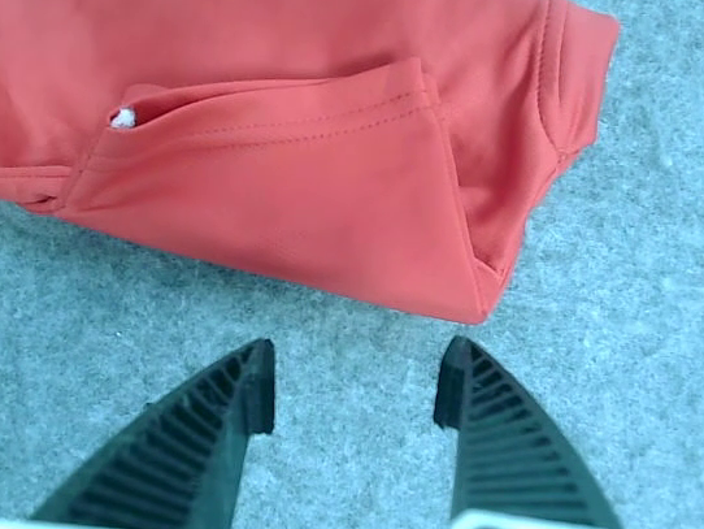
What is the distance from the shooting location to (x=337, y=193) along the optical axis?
0.17 meters

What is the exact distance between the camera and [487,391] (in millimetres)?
110

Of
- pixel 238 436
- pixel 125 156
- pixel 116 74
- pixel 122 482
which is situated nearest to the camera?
pixel 122 482

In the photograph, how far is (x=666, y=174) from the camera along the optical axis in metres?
0.22

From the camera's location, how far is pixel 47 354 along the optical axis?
0.20 meters

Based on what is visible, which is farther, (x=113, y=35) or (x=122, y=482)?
(x=113, y=35)

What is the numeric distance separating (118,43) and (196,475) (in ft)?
0.51

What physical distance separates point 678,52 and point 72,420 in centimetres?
26.0

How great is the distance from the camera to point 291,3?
19.7cm

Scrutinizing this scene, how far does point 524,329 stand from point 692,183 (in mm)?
85

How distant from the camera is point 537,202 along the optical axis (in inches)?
7.74

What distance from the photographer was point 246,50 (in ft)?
0.64

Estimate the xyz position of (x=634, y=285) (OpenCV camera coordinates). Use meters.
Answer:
(0.099, 0.007, 0.213)

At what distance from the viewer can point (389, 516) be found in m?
0.19

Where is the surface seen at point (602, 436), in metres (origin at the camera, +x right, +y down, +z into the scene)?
(0.083, 0.057, 0.203)

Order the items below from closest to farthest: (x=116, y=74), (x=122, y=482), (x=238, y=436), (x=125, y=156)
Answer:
(x=122, y=482) → (x=238, y=436) → (x=125, y=156) → (x=116, y=74)

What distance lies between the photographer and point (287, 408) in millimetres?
198

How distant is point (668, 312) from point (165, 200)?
0.17 m

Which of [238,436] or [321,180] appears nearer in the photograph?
[238,436]

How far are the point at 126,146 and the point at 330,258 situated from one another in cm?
6.5

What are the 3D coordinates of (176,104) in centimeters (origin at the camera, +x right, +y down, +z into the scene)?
(-5.1, -4.6, 16.6)

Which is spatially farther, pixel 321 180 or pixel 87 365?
pixel 87 365

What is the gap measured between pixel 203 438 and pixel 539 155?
0.14 m
